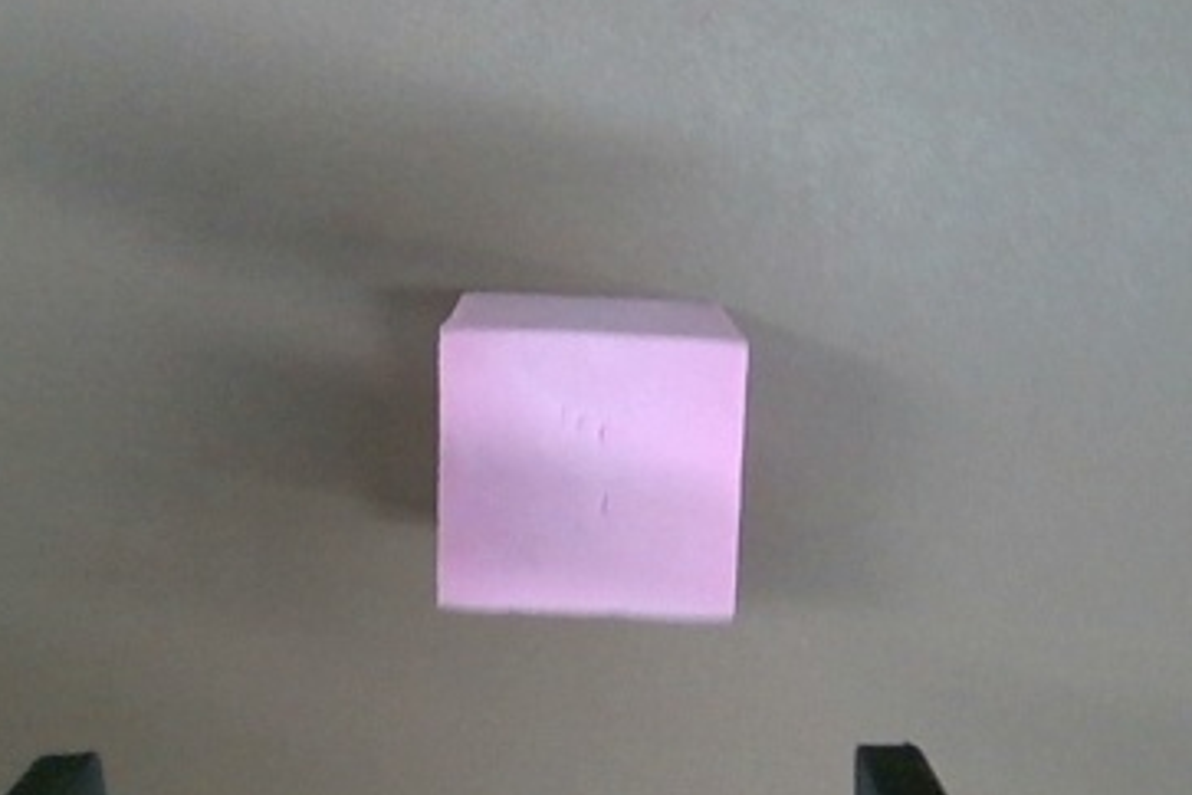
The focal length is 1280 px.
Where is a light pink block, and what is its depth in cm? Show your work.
Position in the image: (592, 454)
Edge pixels: (439, 451), (745, 464)
Span in the image = √((745 − 439)² + (464 − 451)²) = 306 px
Physical span ≈ 6.3 cm
Depth = focal length × physical span / span in the image = 1280 × 6.3 / 306 = 26.4 cm
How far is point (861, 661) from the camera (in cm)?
32.9
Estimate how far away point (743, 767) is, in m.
0.334
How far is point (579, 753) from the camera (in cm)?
33.4
